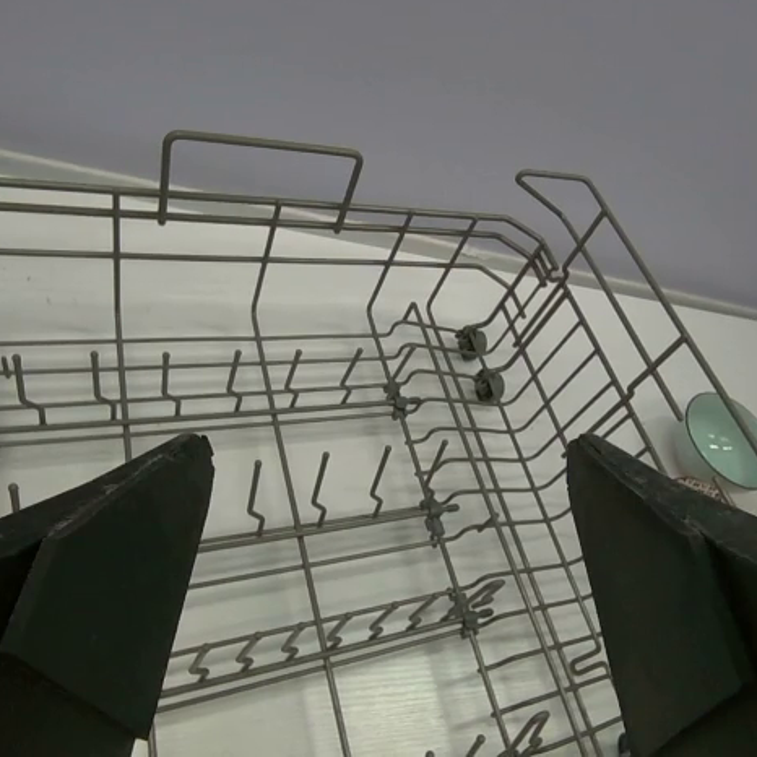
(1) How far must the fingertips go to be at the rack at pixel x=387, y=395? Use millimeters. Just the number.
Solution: 405
